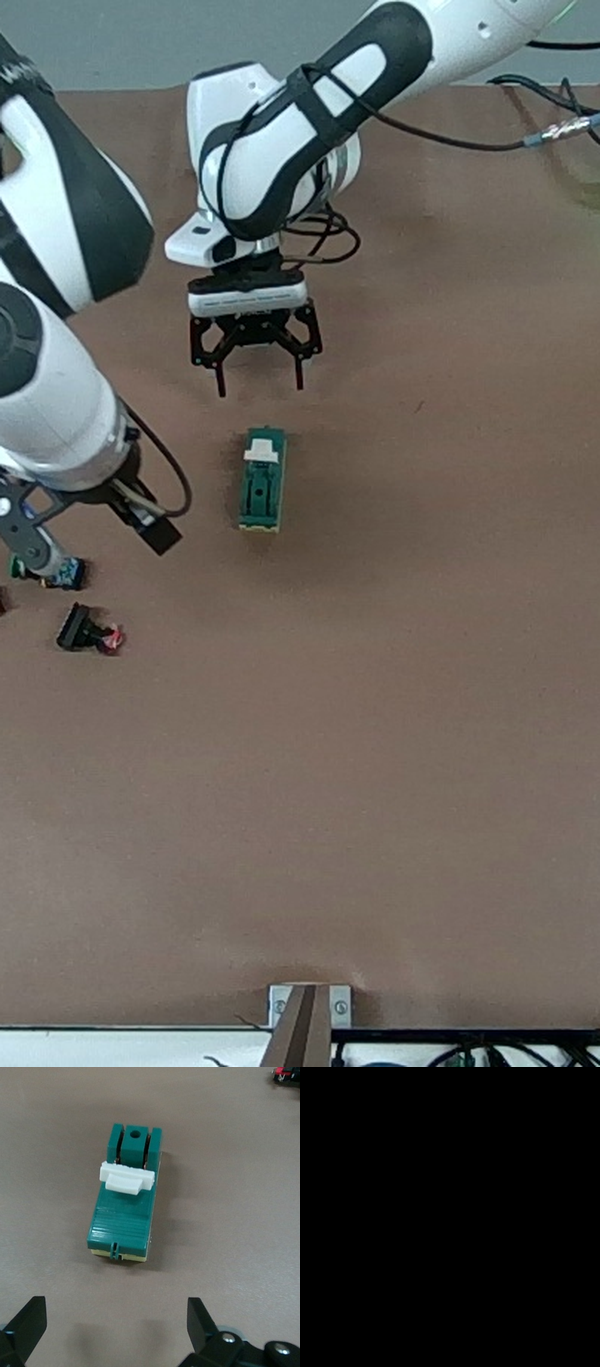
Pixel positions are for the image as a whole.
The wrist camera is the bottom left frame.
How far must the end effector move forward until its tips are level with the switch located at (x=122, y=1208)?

0.025 meters

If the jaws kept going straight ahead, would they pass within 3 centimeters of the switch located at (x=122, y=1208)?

No

